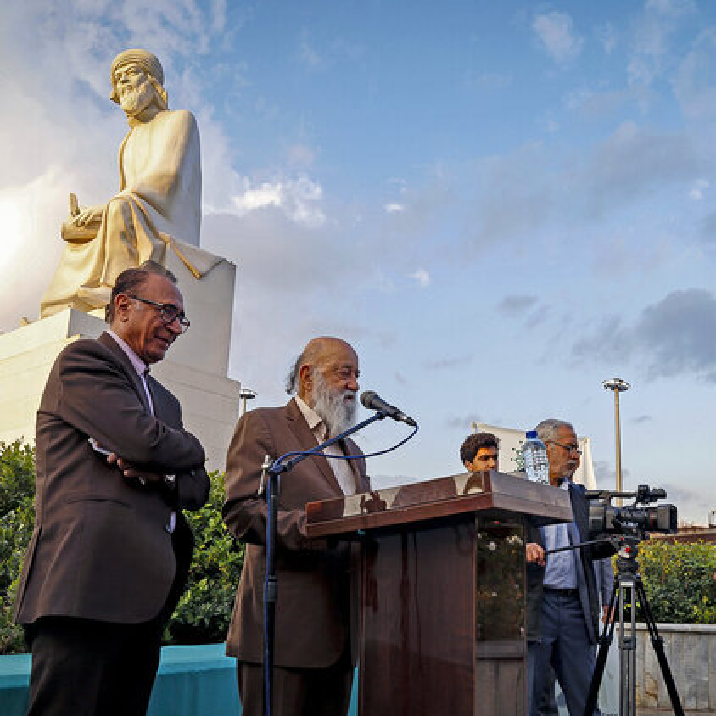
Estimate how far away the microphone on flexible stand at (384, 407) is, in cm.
252.9
